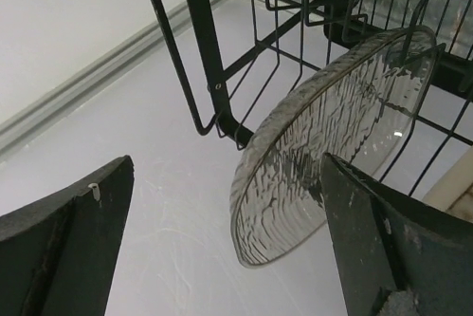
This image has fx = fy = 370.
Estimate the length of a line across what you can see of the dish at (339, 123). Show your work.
Actual span: about 14.0 cm
Edge pixels: (231, 233), (433, 31)
Apparent span = sqrt((433 - 231)^2 + (233 - 31)^2) = 286 px
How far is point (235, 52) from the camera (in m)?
0.575
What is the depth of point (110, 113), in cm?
52.6
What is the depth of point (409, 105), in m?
0.235
